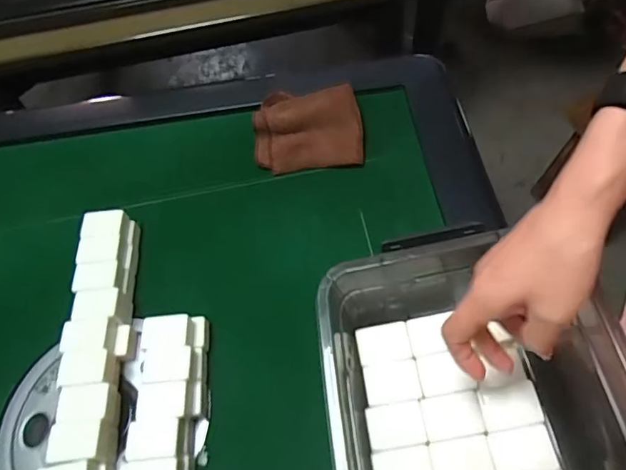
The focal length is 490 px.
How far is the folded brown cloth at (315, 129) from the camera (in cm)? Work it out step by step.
Edge pixels: (253, 129), (363, 129)
Real span ≈ 16.1 cm
Span in pixels = 363 - 253 = 110 px
Distance from the camera = focal length · real span / span in pixels = 490 · 16.1 / 110 = 71.7 cm
